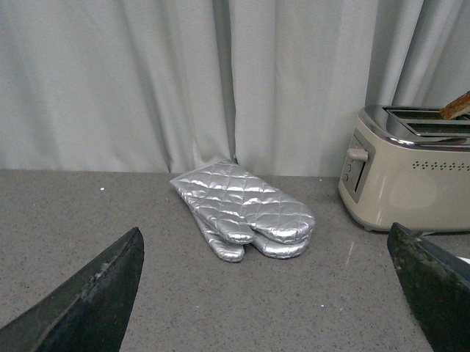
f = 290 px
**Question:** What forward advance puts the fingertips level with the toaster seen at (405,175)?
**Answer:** Roughly 310 millimetres ahead of the tips.

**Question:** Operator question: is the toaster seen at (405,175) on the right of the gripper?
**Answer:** Yes.

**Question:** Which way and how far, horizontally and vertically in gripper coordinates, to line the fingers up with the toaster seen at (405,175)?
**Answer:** You'd move 252 millimetres to the right and 150 millimetres down.

